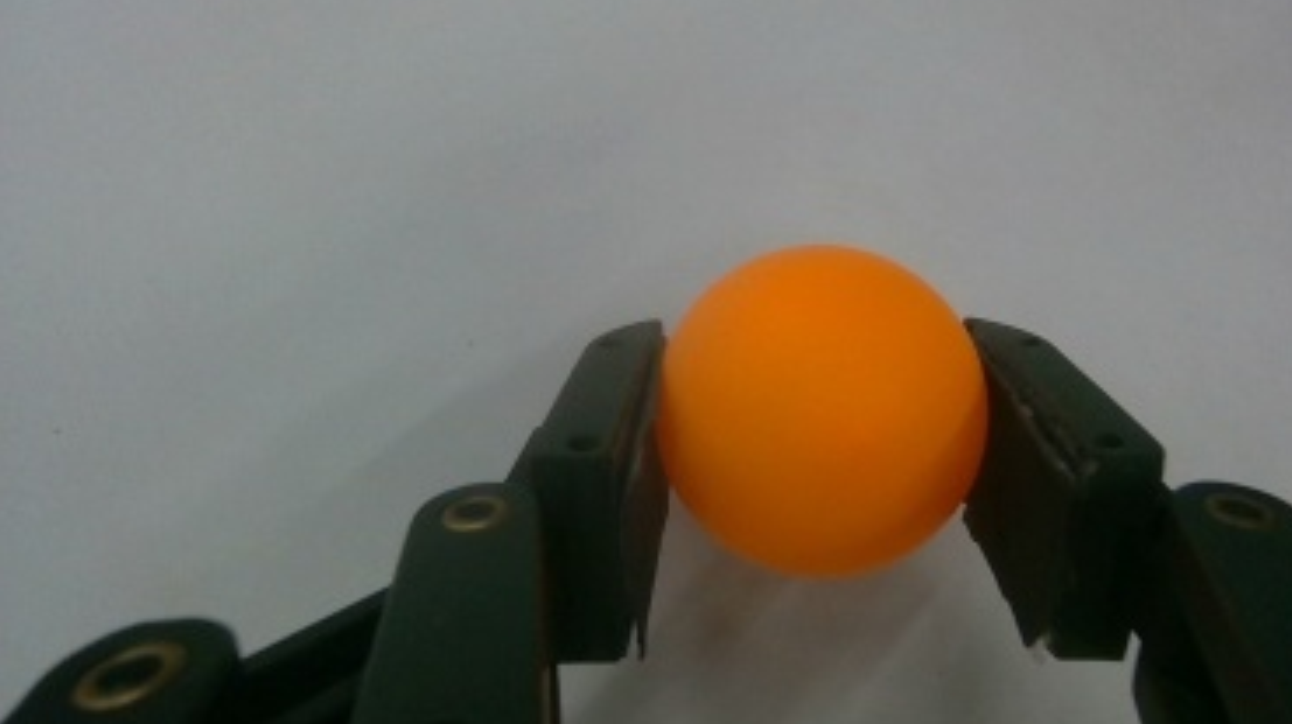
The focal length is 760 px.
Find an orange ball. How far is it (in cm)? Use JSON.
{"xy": [824, 379], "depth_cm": 6.9}
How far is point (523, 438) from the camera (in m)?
0.124
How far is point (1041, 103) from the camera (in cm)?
17.6
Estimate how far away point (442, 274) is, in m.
0.138
